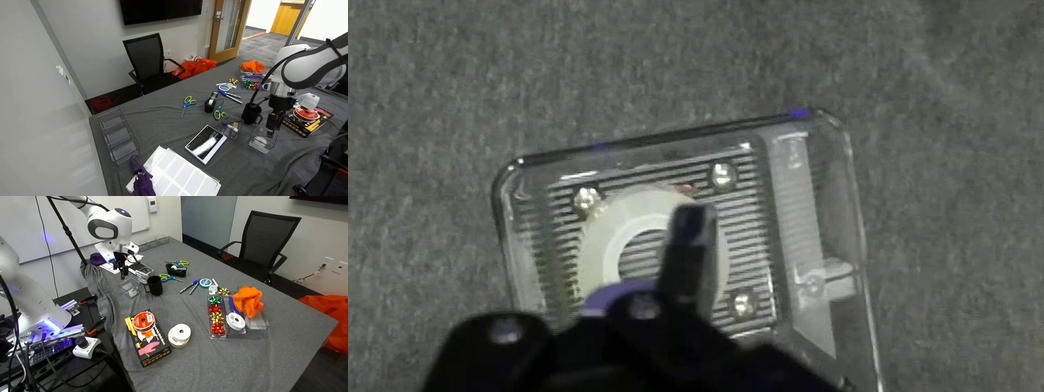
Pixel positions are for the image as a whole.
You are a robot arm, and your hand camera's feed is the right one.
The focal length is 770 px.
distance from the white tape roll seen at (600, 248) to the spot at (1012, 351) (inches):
7.5
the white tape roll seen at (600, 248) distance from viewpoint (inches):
12.0
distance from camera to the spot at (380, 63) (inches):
11.3
